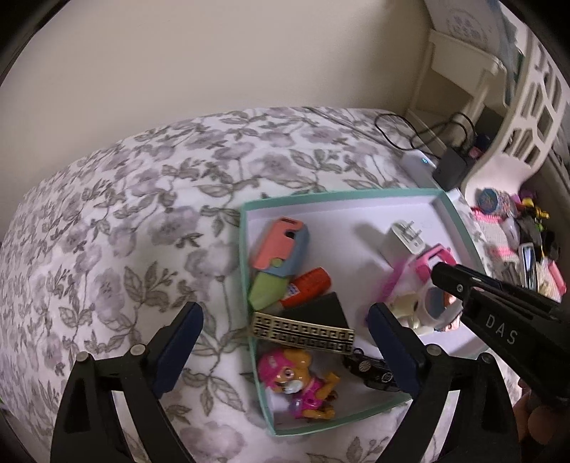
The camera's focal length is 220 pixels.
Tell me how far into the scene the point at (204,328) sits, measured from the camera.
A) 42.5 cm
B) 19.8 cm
B

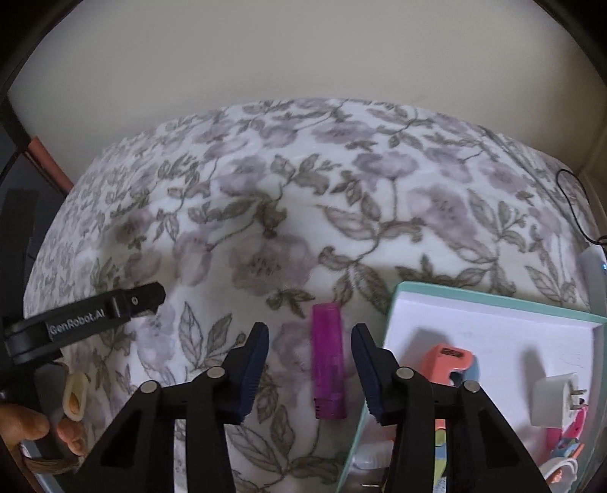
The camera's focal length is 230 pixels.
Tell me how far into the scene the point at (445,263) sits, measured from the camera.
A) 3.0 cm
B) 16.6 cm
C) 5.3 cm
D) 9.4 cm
B

